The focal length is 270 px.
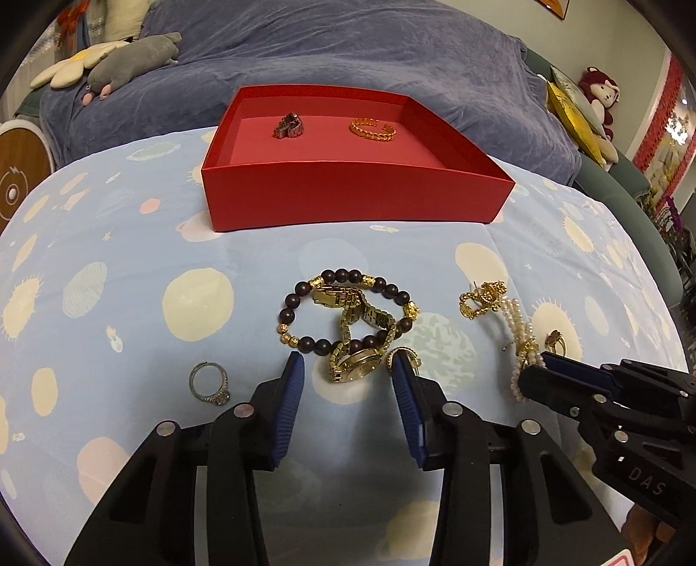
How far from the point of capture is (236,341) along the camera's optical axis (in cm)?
12.5

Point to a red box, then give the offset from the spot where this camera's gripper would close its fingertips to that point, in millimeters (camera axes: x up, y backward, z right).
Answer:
(348, 192), offset (99, -34, -1)

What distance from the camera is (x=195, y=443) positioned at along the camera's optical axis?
6.3 centimetres

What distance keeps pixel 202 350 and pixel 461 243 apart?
0.637 feet

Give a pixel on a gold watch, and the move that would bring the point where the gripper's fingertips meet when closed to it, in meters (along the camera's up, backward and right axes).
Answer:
[353, 365], offset (0.003, 0.015, 0.002)

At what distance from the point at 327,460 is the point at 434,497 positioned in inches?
2.15

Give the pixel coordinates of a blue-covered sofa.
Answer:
(348, 55)

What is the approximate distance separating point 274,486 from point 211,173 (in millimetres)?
160

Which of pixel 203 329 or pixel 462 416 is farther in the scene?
pixel 203 329

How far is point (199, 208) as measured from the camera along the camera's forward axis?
0.573ft

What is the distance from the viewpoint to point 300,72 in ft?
1.817

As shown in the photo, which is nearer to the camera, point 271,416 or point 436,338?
point 271,416

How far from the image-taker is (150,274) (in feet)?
0.446

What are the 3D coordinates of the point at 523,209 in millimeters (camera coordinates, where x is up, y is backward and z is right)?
(95, -251, 199)

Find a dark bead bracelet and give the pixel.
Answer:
[354,276]

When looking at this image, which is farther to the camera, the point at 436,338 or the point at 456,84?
the point at 456,84

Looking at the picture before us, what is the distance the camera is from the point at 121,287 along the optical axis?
126 mm

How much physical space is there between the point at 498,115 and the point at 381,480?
1041 mm

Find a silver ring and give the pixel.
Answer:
(210,384)

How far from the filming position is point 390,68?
691mm

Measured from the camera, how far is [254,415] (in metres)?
0.072

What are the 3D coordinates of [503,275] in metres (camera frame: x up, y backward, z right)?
(0.013, -0.189, 0.122)

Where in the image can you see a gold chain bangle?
(373, 129)
